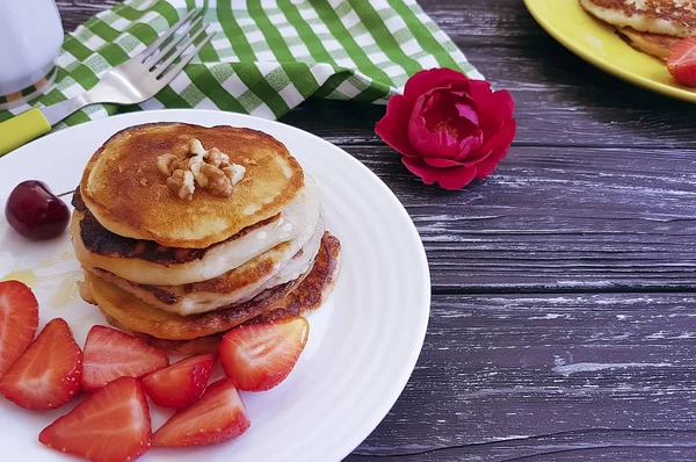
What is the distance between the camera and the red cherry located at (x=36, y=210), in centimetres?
Looks like 42.2 cm.
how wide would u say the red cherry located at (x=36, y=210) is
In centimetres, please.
My estimate is 2.6 cm.
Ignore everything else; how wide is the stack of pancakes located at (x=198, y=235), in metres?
That'd be about 0.097 m.
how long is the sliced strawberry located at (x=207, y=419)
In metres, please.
It measures roughly 0.033 m.
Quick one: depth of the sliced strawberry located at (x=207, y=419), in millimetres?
It's about 357 mm away.
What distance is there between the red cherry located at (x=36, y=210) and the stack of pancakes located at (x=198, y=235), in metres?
Roughly 0.084 m in a straight line.
